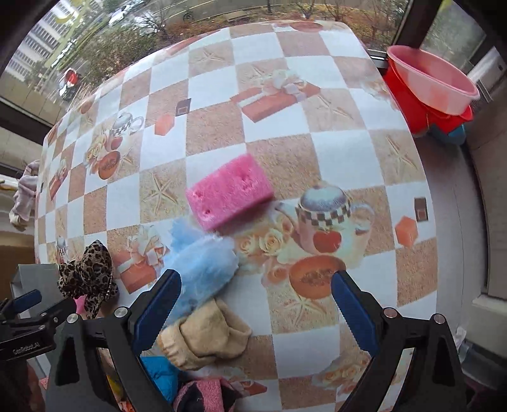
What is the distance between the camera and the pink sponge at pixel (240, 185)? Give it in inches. 6.8 in.
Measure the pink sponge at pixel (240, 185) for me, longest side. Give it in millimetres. 74 mm.
